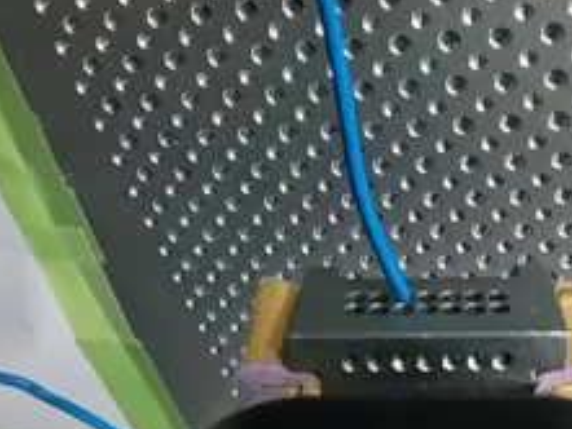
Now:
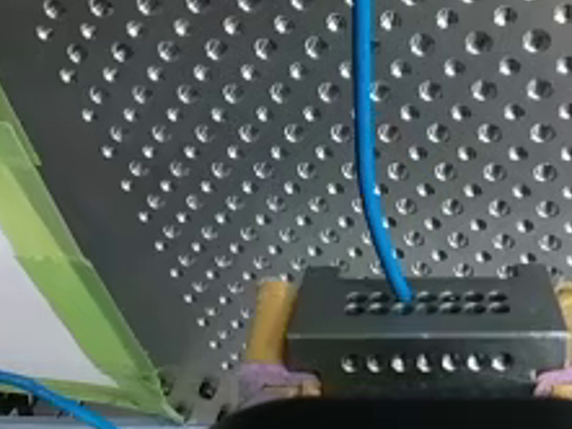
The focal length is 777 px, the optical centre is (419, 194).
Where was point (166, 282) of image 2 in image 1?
[207, 359]
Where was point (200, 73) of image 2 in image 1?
[244, 188]
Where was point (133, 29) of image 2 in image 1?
[191, 155]
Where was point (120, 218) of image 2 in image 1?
[170, 305]
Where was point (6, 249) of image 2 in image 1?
[67, 333]
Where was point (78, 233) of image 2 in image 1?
[133, 318]
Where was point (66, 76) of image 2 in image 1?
[133, 191]
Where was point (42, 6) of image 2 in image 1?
[119, 139]
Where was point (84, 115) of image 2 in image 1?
[145, 221]
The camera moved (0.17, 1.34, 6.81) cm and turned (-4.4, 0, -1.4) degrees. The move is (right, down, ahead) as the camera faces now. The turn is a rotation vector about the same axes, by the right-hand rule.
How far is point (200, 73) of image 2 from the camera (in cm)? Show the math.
In image 1: (244, 188)
Lens distortion: small
With the camera's turn undone = (244, 188) rotated by (4.4, 0, 1.4) degrees = (244, 124)
Parallax in y = 124 − 73 = 51 px
Pixels from centre = 124 − 194 = -70 px
Depth = (focal length × move down − pixels from centre × move ahead) / parallax = (777 × 1.34 − (-70) × 6.81) / 51 = (1041.18 − (-476.7)) / 51 = 1517.88 / 51 = 29.8 cm
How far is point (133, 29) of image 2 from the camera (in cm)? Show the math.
In image 1: (191, 155)
Lens distortion: small
With the camera's turn undone = (191, 155) rotated by (4.4, 0, 1.4) degrees = (191, 89)
Parallax in y = 89 − 29 = 60 px
Pixels from centre = 89 − 194 = -105 px
Depth = (focal length × move down − pixels from centre × move ahead) / parallax = (777 × 1.34 − (-105) × 6.81) / 60 = (1041.18 − (-715.05)) / 60 = 1756.23 / 60 = 29.3 cm
